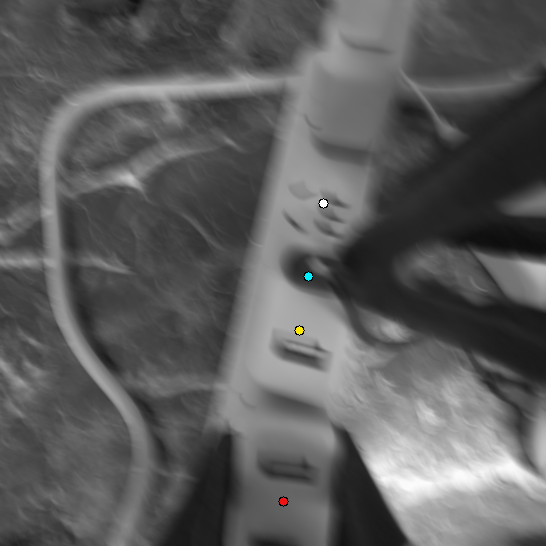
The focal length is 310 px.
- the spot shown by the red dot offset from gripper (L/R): right 0.1 cm
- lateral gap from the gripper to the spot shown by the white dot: right 1.9 cm
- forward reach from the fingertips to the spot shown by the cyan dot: 0.7 cm
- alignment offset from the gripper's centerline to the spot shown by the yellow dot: right 0.6 cm, up 3.8 cm
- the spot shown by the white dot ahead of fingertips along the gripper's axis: 6.7 cm
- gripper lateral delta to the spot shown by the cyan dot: right 0.7 cm
